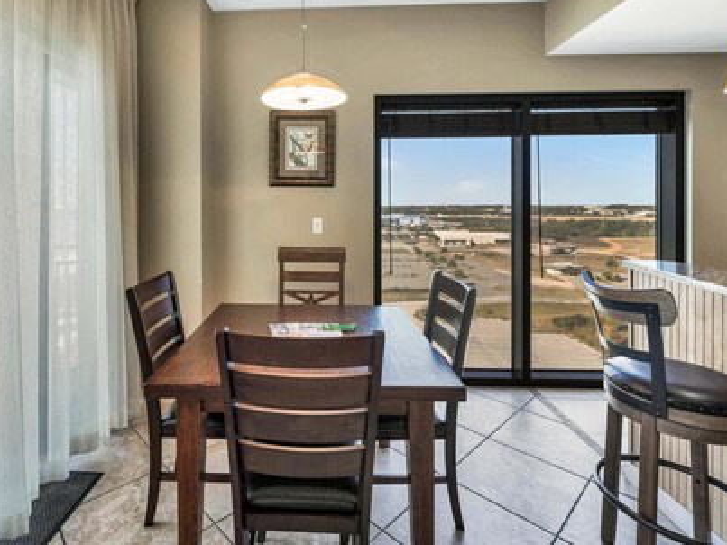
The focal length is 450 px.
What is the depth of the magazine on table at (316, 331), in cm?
202.3
